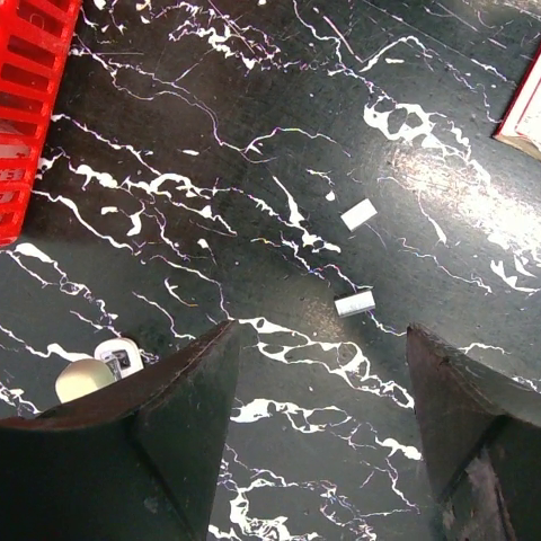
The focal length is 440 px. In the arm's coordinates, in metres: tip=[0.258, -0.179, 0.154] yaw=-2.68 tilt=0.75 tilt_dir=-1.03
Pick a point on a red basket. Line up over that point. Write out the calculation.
Red basket: pixel (16, 38)
Spot straight below the gripper: (338, 279)
Offset right in the image ~ -0.169 m
Offset up in the image ~ 0.130 m
Image right, in the arm's axes = (cos(yaw), sin(yaw)) = (cos(-2.68), sin(-2.68)) = (-0.895, -0.445)
Image up, in the arm's axes = (-sin(yaw), cos(yaw)) = (0.445, -0.895)
Move = offset right * image right + offset up * image up = -0.169 * (-0.895, -0.445) + 0.130 * (0.445, -0.895) = (0.209, -0.041) m
New position = tip + move = (0.258, -0.179) + (0.209, -0.041) = (0.467, -0.220) m
Distance to move = sqrt(0.209**2 + (-0.041)**2) = 0.213 m
Already lined up (within 0.02 m)? 0.213 >= 0.02, so no
